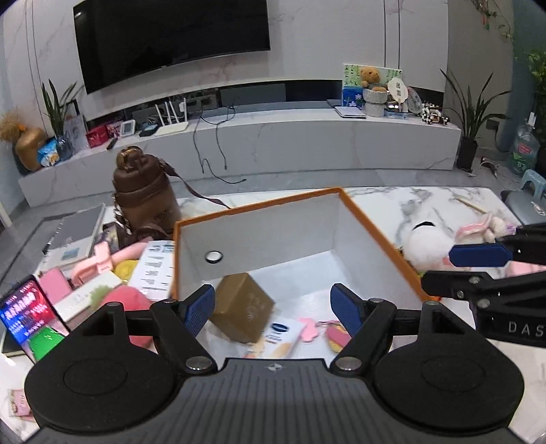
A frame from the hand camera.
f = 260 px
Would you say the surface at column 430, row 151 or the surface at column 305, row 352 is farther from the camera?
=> the surface at column 430, row 151
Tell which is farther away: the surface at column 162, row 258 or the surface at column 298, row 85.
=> the surface at column 298, row 85
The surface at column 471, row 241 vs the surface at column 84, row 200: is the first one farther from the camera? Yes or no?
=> no
